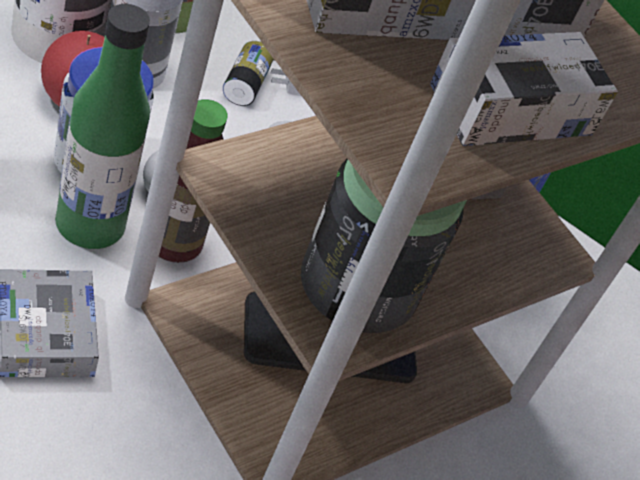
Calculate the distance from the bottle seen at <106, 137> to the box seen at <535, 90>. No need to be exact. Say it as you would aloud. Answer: thirty-seven centimetres
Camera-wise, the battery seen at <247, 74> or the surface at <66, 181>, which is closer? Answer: the surface at <66, 181>
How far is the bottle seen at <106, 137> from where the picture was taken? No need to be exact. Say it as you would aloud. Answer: ninety-eight centimetres
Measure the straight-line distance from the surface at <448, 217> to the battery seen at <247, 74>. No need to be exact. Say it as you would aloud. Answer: forty-seven centimetres
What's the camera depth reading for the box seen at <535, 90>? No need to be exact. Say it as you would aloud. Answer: seventy-five centimetres
